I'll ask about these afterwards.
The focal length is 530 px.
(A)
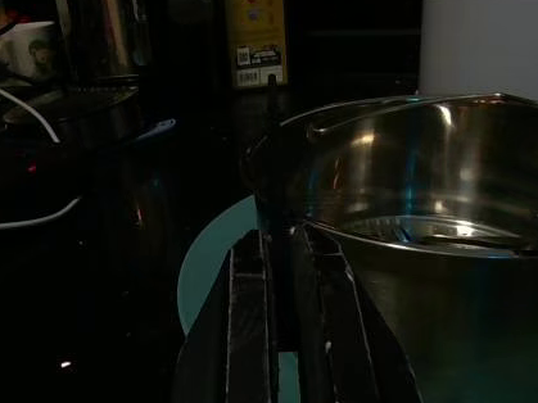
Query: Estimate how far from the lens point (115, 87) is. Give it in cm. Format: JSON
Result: {"answer_cm": 50.4}
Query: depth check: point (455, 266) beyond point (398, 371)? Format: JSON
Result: {"answer": true}
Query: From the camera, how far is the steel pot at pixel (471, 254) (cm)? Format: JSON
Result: {"answer_cm": 12.9}
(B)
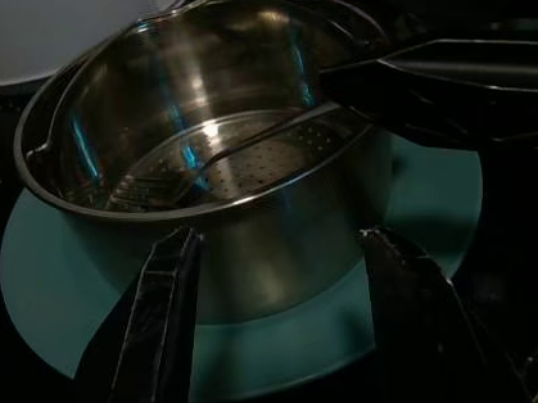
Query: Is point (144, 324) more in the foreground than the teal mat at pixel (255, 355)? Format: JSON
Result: {"answer": true}
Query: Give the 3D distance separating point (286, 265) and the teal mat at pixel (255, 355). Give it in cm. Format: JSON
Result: {"answer_cm": 3.2}
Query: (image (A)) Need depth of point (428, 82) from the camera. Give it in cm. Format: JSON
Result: {"answer_cm": 44.6}
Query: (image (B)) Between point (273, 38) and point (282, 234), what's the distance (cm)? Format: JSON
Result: {"answer_cm": 12.0}
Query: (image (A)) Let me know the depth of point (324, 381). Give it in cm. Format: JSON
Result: {"answer_cm": 6.9}
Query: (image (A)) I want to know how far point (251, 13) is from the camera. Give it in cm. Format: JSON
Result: {"answer_cm": 55.2}
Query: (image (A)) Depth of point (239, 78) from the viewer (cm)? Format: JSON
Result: {"answer_cm": 58.6}
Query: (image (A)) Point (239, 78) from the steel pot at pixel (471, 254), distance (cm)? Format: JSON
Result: {"answer_cm": 48.9}
